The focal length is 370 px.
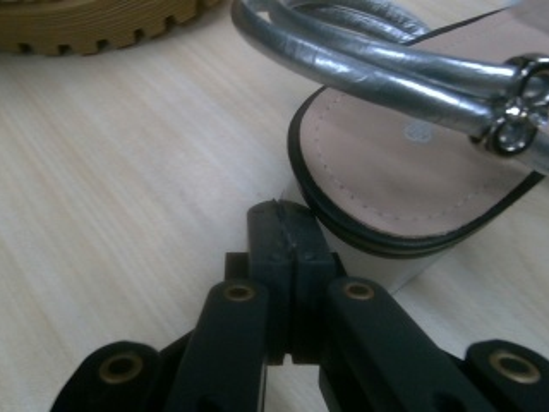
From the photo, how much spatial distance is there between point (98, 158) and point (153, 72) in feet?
0.17

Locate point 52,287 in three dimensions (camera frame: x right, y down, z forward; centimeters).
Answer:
(-7.8, 2.9, 12.5)

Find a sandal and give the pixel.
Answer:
(412, 162)

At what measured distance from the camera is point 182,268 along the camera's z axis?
129 mm

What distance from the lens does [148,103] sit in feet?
0.54

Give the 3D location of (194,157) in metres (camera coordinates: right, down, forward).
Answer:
(-0.033, -0.020, 0.151)

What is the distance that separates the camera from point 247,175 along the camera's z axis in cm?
14.7

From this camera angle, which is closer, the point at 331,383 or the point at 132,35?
the point at 331,383

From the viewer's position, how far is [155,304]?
0.405ft

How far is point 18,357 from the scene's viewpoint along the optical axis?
0.375 ft

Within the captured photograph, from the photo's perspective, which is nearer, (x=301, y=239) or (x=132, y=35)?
(x=301, y=239)

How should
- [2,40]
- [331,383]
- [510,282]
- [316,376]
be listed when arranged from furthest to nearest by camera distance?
[2,40] → [510,282] → [316,376] → [331,383]

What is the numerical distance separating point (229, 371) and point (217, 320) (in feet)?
0.04

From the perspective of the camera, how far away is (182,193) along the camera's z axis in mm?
143

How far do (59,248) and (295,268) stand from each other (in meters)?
0.10

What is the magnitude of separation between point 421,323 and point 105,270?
0.355ft

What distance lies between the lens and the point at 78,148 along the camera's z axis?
5.97 inches

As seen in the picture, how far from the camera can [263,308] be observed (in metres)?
0.07
